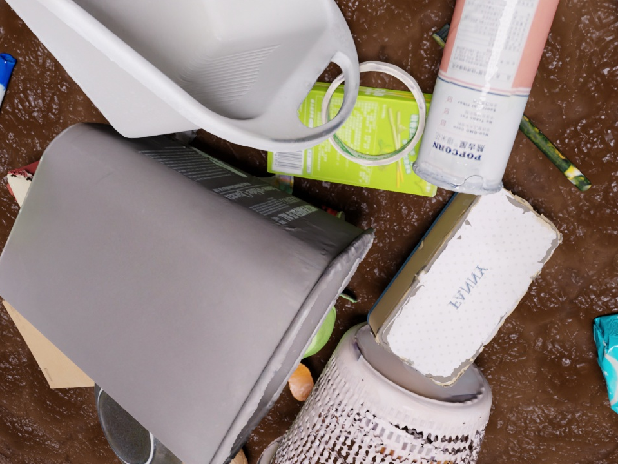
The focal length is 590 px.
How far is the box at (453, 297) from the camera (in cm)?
51.1
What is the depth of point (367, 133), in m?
0.511
